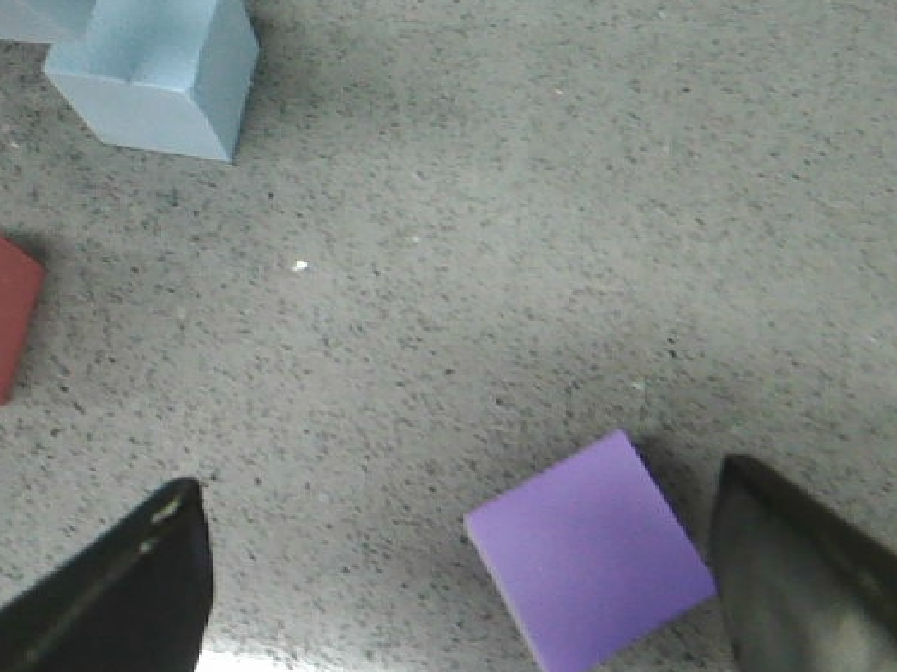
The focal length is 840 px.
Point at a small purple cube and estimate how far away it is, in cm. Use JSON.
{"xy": [590, 559], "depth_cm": 27.4}
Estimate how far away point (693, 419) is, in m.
0.348
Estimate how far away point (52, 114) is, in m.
0.390
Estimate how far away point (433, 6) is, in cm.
41.1
